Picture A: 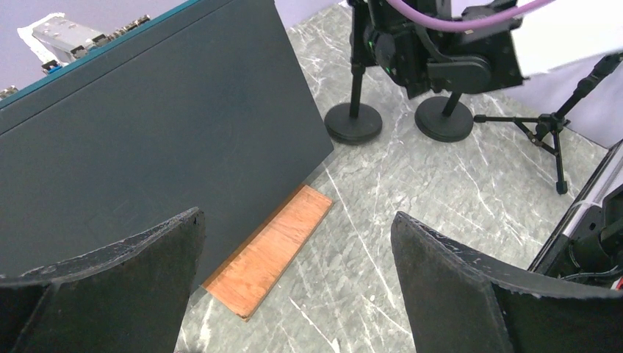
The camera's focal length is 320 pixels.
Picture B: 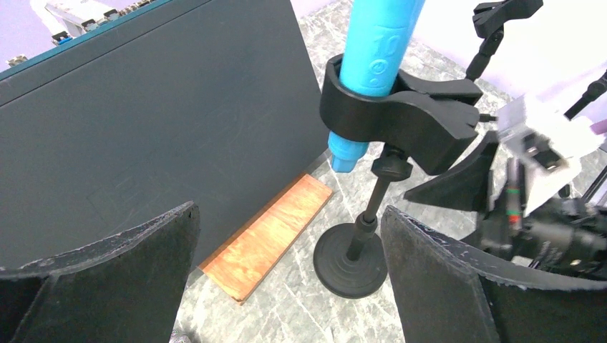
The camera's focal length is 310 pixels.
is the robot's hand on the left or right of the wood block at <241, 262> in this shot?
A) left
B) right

B

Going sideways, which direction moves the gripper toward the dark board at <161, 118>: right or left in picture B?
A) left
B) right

A

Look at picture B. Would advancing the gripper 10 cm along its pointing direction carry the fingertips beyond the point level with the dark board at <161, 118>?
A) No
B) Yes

A

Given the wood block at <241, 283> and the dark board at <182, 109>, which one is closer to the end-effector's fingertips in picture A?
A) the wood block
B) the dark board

B

